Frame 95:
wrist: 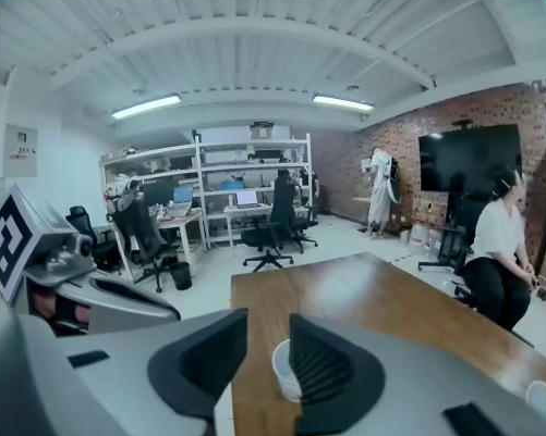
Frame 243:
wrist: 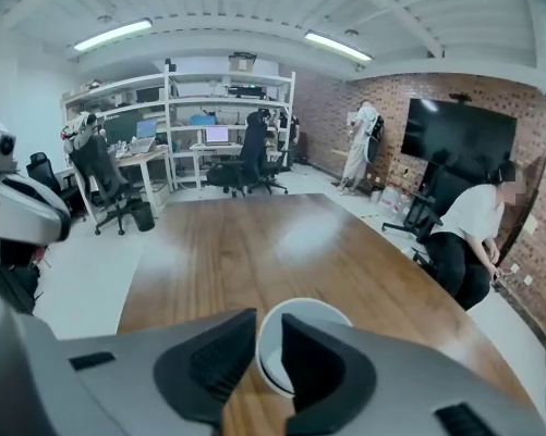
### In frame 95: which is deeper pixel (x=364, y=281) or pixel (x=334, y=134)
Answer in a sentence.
That would be pixel (x=334, y=134).

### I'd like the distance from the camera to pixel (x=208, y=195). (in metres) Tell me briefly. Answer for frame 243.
Maybe 2.42m.

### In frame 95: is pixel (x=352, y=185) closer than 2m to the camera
Nope

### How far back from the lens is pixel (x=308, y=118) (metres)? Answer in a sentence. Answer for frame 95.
The depth is 3.14m.

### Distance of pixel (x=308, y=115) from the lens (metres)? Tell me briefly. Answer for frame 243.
Somewhere near 4.69m.

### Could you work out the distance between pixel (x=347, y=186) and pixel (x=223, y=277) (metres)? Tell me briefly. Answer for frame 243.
Close to 3.30m.

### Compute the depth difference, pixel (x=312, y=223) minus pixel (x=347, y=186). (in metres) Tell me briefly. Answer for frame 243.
Estimated -2.62m.

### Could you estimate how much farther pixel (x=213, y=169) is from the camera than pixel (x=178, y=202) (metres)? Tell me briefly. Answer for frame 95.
Estimated 0.49m.

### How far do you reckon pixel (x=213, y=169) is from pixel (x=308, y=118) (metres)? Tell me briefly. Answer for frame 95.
About 2.24m, straight-line.

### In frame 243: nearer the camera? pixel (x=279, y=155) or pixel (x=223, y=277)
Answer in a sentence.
Pixel (x=223, y=277) sits closer.

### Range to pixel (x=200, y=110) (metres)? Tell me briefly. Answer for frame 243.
2.91m from the camera.

